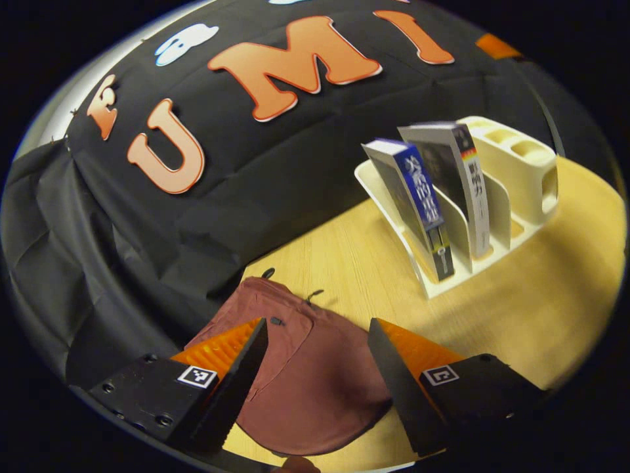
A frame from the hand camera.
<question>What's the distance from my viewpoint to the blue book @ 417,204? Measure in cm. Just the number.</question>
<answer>23</answer>
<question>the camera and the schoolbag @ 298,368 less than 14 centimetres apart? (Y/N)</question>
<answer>N</answer>
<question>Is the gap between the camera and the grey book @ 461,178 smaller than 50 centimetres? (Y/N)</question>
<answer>Y</answer>
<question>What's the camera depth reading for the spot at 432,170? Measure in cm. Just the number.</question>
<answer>30</answer>
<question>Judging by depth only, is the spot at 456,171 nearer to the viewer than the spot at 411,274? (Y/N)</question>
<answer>Y</answer>
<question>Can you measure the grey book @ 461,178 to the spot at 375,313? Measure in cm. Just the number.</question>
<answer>28</answer>
